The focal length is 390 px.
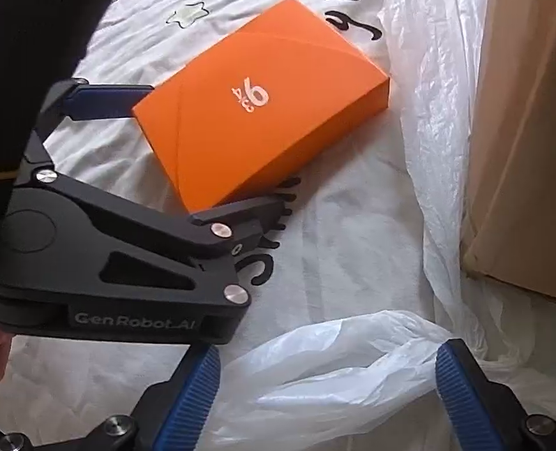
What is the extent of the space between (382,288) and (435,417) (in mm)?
52

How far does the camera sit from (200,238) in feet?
0.40

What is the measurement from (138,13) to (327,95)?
23.4 cm

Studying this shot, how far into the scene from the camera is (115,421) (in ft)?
0.24

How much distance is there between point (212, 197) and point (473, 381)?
0.12 metres

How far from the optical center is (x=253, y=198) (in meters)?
0.15

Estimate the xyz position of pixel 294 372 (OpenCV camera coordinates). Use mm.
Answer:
(5, 49, 126)

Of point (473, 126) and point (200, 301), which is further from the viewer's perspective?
point (473, 126)

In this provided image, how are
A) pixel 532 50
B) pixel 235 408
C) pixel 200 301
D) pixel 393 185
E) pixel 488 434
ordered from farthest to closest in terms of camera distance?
pixel 393 185
pixel 235 408
pixel 200 301
pixel 488 434
pixel 532 50

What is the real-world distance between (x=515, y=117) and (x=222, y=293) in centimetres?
8.6

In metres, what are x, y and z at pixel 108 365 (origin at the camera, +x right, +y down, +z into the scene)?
(-0.082, 0.064, 0.166)

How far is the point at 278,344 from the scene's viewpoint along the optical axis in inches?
5.19

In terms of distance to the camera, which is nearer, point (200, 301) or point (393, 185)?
point (200, 301)

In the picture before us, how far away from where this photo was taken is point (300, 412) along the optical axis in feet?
0.38

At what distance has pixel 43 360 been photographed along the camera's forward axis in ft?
0.59

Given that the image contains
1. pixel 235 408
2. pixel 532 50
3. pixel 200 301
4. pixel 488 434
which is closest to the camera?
pixel 532 50

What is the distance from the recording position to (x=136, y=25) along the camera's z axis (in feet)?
0.91

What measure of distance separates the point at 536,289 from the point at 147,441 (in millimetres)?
119

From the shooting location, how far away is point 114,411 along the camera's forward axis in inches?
6.08

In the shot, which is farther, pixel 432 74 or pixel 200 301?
pixel 432 74

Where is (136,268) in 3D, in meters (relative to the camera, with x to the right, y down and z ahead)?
(-0.039, 0.011, 0.103)

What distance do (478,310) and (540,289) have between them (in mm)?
25

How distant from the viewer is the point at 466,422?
0.08 meters
